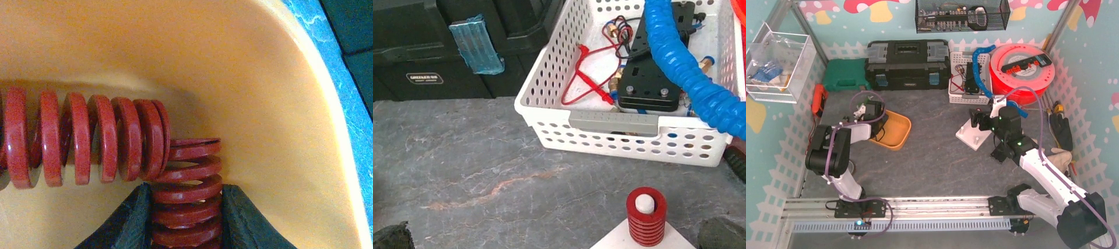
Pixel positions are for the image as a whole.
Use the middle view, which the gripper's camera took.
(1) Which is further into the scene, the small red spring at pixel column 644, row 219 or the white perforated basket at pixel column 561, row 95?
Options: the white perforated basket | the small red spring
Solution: the white perforated basket
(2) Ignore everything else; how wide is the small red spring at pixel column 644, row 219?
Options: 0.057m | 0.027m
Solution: 0.027m
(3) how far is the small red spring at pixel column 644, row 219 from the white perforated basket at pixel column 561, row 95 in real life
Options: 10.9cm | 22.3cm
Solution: 22.3cm
